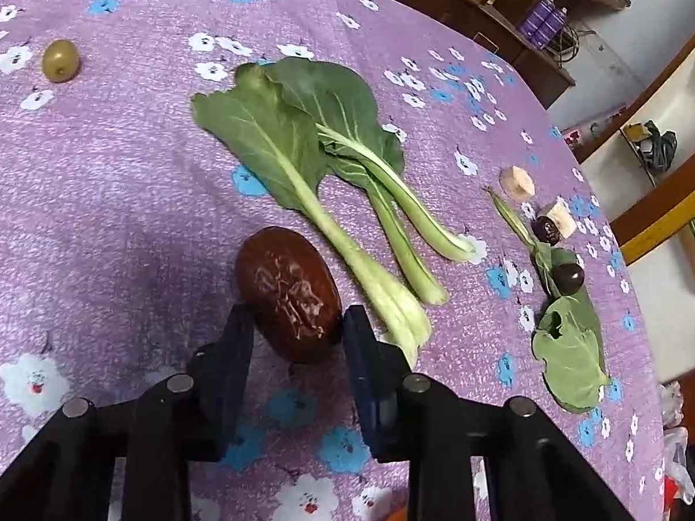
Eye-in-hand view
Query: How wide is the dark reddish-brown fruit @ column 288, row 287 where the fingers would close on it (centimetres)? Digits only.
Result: 3.0
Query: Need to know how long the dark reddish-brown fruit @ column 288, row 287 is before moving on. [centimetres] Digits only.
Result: 5.1
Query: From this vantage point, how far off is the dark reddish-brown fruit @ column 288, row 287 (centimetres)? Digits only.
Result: 11.5
